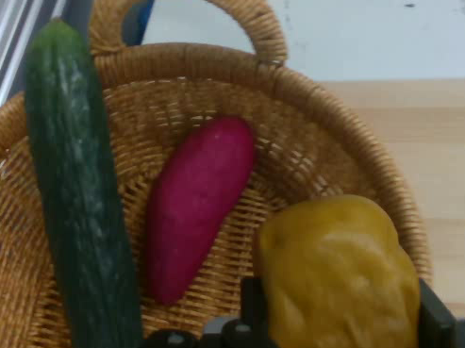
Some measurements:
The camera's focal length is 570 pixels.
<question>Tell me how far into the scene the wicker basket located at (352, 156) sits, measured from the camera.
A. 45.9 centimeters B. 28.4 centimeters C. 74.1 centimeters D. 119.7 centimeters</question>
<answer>B</answer>
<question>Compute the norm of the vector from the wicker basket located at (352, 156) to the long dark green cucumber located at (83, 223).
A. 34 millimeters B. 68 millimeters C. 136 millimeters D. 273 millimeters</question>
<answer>C</answer>
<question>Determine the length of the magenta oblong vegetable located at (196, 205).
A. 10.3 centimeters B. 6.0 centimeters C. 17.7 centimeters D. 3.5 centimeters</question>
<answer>A</answer>
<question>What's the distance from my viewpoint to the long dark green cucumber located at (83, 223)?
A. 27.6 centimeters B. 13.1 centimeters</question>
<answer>A</answer>
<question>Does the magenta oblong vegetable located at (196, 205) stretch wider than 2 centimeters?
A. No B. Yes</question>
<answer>B</answer>
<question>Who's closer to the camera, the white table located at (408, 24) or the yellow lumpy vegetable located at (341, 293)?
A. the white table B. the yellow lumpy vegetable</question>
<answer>B</answer>
